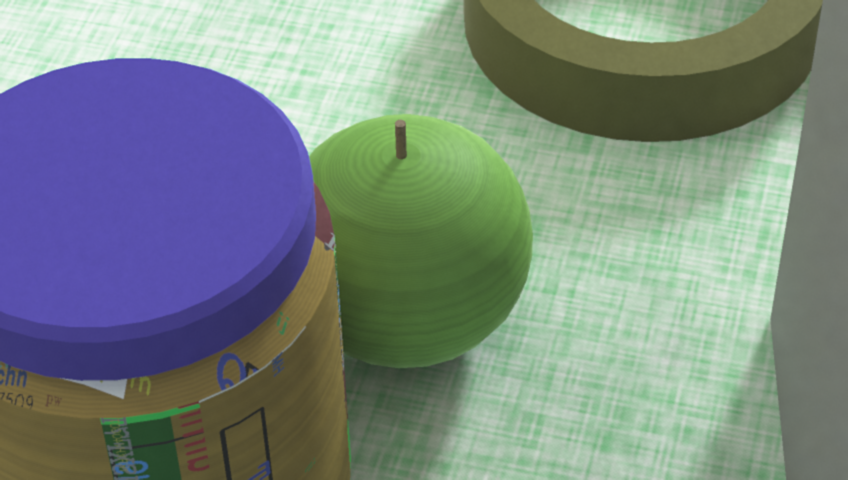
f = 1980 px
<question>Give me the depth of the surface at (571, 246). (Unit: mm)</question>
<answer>512</answer>
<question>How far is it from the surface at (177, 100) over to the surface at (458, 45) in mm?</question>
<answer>175</answer>
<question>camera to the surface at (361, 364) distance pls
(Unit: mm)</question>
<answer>486</answer>
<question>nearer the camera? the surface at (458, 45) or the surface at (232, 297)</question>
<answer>surface at (232, 297)</answer>
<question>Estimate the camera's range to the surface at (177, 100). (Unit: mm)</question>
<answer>405</answer>
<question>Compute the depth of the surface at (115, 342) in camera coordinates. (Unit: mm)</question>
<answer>363</answer>
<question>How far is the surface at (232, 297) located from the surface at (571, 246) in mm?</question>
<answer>160</answer>
